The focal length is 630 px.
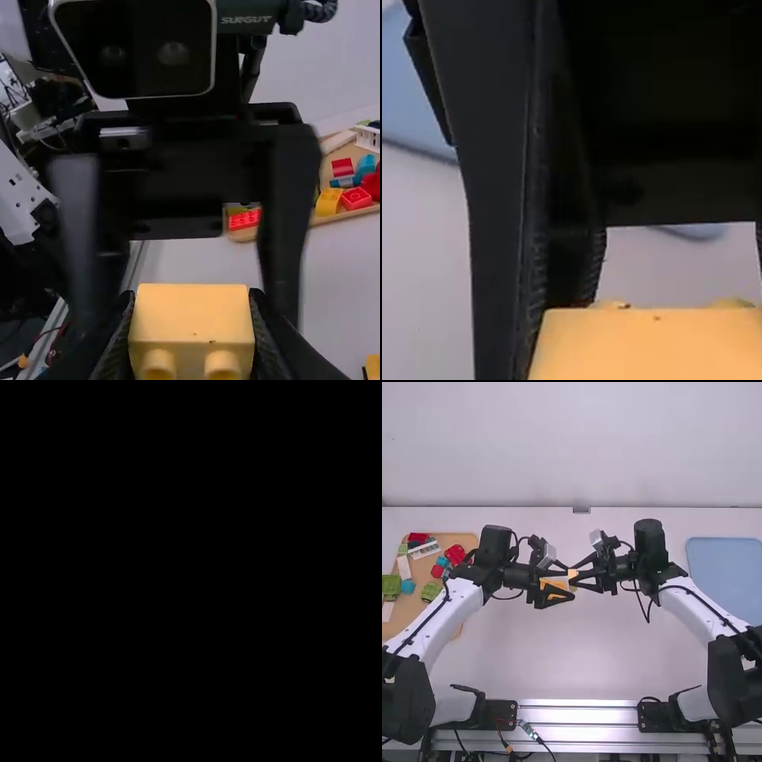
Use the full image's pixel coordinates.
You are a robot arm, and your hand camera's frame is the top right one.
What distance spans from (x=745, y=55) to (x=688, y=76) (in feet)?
0.04

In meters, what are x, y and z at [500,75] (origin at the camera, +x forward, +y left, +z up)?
(0.093, 0.009, 0.016)

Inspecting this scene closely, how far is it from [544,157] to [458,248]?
1.290 ft

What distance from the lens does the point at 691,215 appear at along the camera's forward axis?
5.60 inches

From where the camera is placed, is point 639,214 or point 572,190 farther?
point 639,214

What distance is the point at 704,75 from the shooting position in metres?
0.12

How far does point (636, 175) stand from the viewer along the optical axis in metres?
0.14

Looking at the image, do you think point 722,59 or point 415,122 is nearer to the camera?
point 722,59

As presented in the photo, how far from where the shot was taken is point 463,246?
47.7cm

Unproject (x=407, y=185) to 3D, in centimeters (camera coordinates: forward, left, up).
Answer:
(51.7, 12.3, 0.2)

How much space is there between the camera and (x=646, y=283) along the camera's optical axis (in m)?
0.48

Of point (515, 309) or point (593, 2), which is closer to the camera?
point (515, 309)

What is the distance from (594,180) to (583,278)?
2.9 centimetres

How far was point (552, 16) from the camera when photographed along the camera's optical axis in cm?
10.6

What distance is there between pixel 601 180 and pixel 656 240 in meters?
0.39

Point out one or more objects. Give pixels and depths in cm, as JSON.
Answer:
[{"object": "block", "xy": [670, 377], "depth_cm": 6.8}]

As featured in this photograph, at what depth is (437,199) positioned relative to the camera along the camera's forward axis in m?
0.51

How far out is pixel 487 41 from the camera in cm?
9.6
